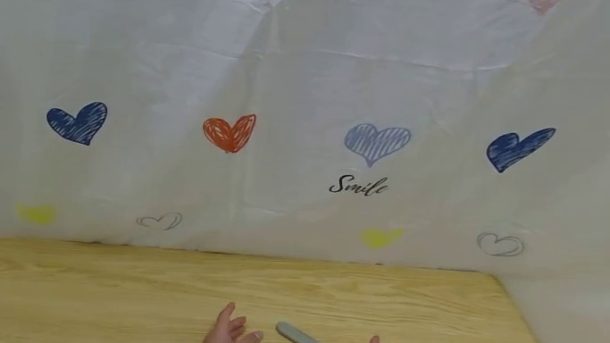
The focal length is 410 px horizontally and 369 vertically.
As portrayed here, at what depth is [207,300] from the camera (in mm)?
694

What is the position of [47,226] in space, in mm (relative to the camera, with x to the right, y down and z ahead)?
(-484, 113, 699)

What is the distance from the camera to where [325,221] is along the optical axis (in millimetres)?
738

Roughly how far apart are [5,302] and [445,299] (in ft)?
2.624

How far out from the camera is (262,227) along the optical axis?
74.3cm

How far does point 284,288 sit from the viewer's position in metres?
0.765

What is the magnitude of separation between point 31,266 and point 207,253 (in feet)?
1.108

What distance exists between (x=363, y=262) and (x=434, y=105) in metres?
0.425

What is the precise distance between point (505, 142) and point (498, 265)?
1.210 feet

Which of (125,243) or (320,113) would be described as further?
(125,243)

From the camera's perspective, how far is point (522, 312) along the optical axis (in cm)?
86.0

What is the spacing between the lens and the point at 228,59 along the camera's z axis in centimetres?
48.2

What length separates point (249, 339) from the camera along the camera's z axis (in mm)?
574

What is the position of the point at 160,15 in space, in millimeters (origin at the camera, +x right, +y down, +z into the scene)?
(-159, -192, 456)

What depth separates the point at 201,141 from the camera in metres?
0.569

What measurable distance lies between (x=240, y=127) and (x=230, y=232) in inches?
10.69

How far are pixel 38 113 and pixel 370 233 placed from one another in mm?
591

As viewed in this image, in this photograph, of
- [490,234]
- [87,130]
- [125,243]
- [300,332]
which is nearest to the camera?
[87,130]

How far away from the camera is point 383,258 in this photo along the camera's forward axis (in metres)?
0.876

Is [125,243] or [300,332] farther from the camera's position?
[125,243]

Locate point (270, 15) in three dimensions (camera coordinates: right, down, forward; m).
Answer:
(-0.038, -0.177, 0.450)

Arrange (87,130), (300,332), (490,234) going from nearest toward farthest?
(87,130)
(300,332)
(490,234)
